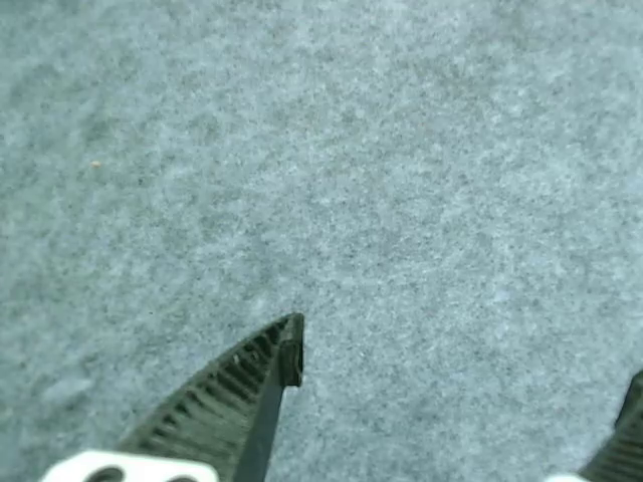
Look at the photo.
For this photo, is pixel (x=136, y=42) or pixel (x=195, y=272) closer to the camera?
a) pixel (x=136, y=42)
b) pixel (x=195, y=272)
b) pixel (x=195, y=272)
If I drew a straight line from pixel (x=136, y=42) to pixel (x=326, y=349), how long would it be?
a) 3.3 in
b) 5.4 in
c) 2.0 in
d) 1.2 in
b) 5.4 in
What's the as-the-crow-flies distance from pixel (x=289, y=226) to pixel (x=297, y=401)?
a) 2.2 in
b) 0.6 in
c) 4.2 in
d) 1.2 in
a) 2.2 in
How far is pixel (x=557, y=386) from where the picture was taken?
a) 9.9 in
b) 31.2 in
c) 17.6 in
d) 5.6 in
d) 5.6 in
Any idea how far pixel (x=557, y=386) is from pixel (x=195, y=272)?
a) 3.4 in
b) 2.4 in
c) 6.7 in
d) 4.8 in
d) 4.8 in
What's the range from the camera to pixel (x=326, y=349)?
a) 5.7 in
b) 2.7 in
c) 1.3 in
a) 5.7 in
